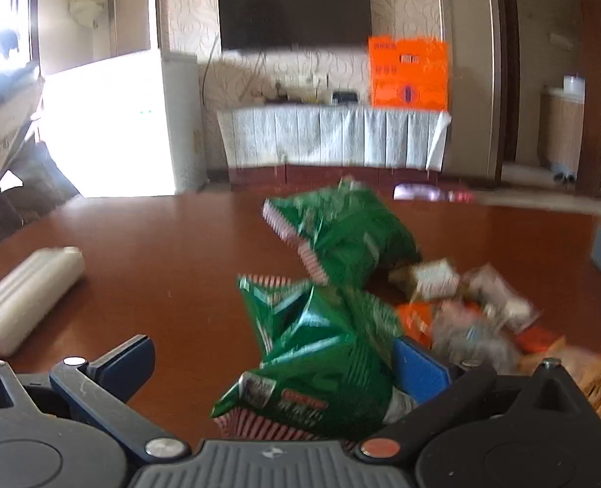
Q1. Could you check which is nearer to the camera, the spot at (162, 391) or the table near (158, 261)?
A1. spot at (162, 391)

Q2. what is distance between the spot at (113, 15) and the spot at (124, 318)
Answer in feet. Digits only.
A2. 9.1

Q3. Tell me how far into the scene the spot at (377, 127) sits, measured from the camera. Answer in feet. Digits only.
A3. 6.0

